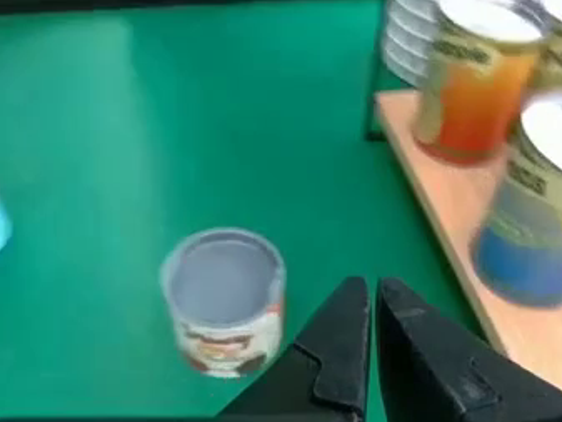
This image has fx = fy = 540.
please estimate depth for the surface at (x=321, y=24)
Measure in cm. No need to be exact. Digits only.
58
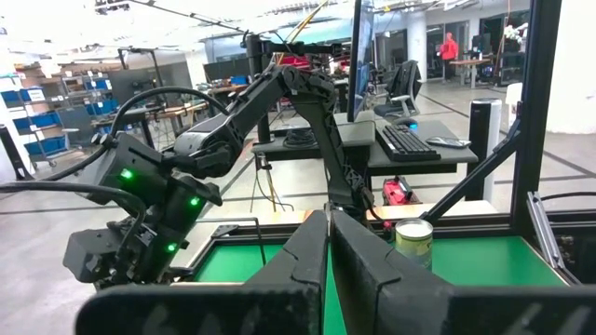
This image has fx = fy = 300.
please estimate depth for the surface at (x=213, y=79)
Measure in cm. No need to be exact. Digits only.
528
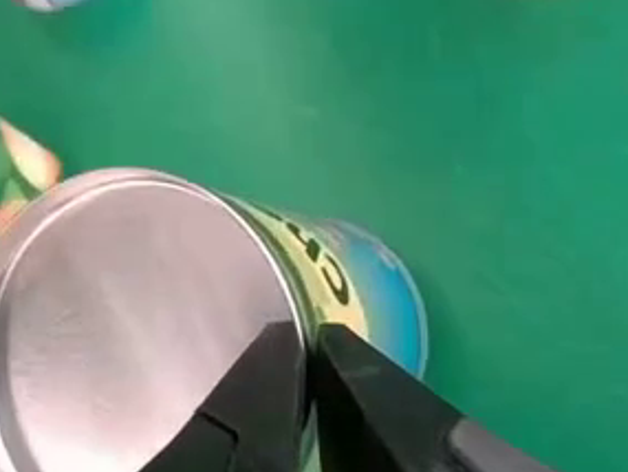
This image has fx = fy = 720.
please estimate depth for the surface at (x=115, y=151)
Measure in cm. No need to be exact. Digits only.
27
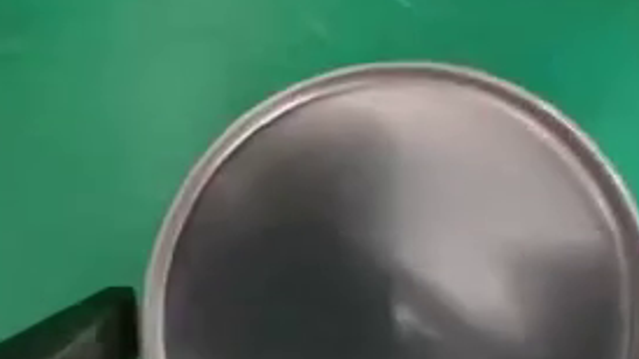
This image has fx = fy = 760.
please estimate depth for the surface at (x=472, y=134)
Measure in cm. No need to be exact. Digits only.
11
